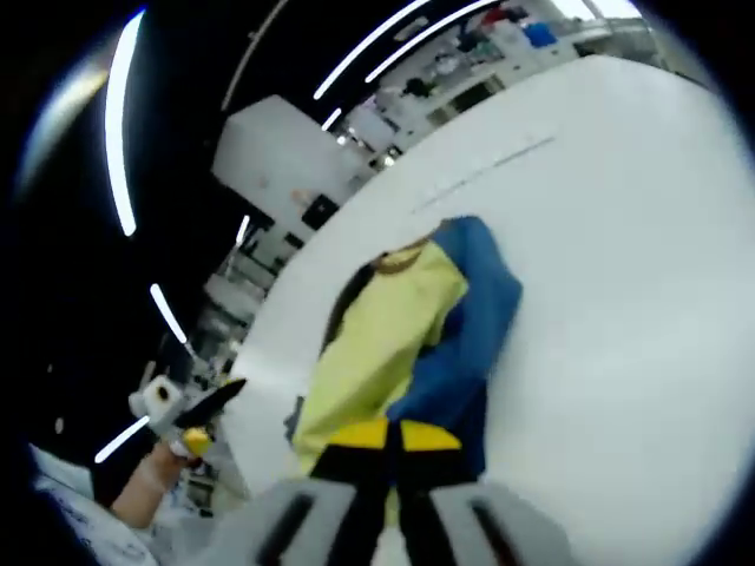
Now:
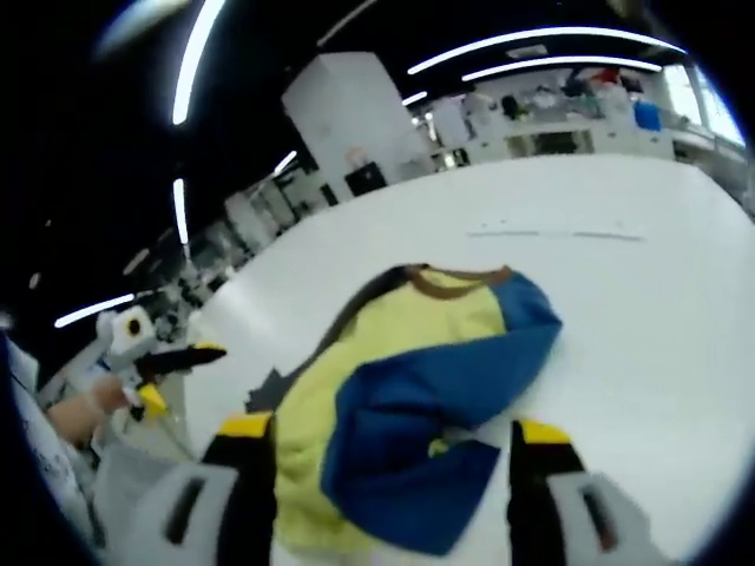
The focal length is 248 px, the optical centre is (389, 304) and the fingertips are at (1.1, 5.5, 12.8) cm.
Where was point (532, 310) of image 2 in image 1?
[473, 240]
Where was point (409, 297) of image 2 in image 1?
[379, 284]
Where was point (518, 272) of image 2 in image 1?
[455, 217]
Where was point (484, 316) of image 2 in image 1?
[439, 267]
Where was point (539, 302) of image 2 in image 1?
[477, 230]
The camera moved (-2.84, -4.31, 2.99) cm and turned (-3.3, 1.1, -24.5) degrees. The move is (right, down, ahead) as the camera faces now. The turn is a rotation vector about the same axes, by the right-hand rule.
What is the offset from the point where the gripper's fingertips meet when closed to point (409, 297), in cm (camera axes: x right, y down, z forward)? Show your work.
In image 1: (379, 284)
Lens distortion: small
With the camera's turn undone = (379, 284) rotated by (3.3, -1.1, 24.5) degrees = (387, 267)
Shift in y = 267 − 297 = -30 px
Pixels from centre = 267 − 304 = -37 px
Depth = (focal length × move down − pixels from centre × move ahead) ÷ shift = (248 × (-4.31) − (-37) × 2.99) ÷ (-30) = (-1068.88 − (-110.63)) ÷ (-30) = -958.25 ÷ (-30) = 31.9 cm
Right of the camera = (x − centre x) × depth ÷ focal length = (409 − 389) × 31.9 ÷ 248 = 2.6 cm
Down from the camera = (y − centre y) × depth ÷ focal length = (297 − 304) × 31.9 ÷ 248 = -0.9 cm
Offset = (right, down, depth) − fingertips = (2.6, -0.9, 31.9) − (1.1, 5.5, 12.8) = (1.5, -6.4, 19.1) cm
Between the fingers? no
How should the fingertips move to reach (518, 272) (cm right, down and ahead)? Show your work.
In image 1: (455, 217)
Lens distortion: small
With the camera's turn undone = (455, 217) rotated by (3.3, -1.1, 24.5) degrees = (485, 237)
Shift in y = 237 − 272 = -35 px
Pixels from centre = 237 − 304 = -67 px
Depth = (focal length × move down − pixels from centre × move ahead) ÷ shift = (248 × (-4.31) − (-67) × 2.99) ÷ (-35) = (-1068.88 − (-200.33)) ÷ (-35) = -868.55 ÷ (-35) = 24.8 cm
Right of the camera ≈ 14.3 cm
Down from the camera ≈ -3.5 cm
Offset = (right, down, depth) − fingertips = (14.3, -3.5, 24.8) − (1.1, 5.5, 12.8) = (13.2, -9.0, 12.0) cm
Between the fingers? no
